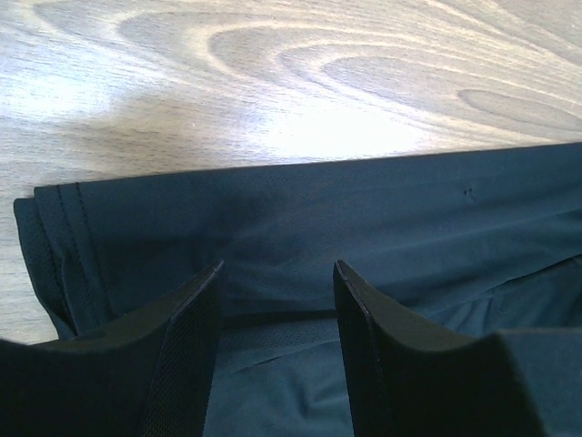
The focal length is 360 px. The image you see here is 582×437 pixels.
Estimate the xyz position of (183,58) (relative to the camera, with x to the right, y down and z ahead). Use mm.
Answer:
(-48, -71, 153)

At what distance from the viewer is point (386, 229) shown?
21.8cm

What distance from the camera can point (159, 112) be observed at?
0.506ft

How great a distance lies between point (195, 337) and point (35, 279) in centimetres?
8.6

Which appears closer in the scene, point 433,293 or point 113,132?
point 113,132

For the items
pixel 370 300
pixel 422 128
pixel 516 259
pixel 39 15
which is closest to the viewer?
pixel 370 300

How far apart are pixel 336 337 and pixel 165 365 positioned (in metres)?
0.156

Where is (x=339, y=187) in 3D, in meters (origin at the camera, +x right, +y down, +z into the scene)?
(0.026, -0.020, 0.199)

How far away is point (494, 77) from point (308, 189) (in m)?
0.147

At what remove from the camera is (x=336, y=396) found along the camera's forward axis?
9.12 inches

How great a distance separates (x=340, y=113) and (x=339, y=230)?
6.5 centimetres

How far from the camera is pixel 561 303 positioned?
297 mm

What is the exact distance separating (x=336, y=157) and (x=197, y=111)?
7.6cm

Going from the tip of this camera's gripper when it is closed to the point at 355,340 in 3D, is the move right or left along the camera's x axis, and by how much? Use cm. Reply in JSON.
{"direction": "right", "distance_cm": 2.3}

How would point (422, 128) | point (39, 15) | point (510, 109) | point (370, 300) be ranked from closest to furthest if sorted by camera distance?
point (370, 300)
point (39, 15)
point (422, 128)
point (510, 109)

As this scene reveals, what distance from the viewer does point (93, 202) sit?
146 millimetres

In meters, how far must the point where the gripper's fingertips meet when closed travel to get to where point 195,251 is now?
0.047

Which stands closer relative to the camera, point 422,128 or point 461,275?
point 422,128

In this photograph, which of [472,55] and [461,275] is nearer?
[472,55]

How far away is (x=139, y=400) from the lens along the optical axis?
0.213ft

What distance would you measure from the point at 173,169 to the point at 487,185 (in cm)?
20.7

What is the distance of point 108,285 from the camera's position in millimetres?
155

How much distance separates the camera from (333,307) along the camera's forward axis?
21.3cm

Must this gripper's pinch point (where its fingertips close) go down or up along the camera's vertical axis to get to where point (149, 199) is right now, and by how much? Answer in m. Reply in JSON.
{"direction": "up", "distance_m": 0.029}

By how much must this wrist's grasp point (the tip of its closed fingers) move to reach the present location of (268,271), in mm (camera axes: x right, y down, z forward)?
(-7, 8, 43)

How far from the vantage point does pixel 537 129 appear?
25.5 centimetres

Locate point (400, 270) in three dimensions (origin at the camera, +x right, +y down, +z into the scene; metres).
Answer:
(0.070, 0.031, 0.231)
